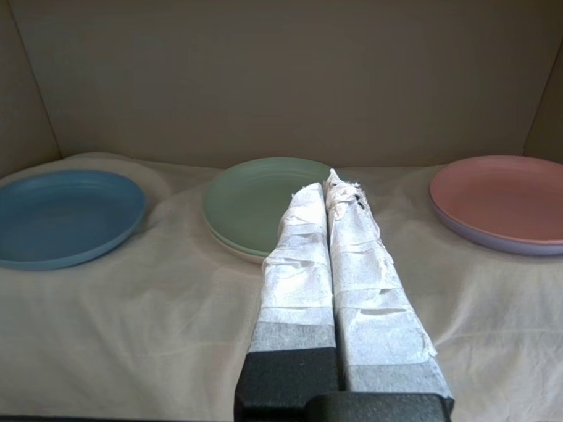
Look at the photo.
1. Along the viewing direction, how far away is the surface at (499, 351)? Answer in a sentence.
The surface at (499, 351) sits about 16.0 inches away.
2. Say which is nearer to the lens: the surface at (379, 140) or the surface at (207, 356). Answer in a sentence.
The surface at (207, 356) is closest.
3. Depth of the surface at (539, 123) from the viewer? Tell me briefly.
About 23.3 inches.
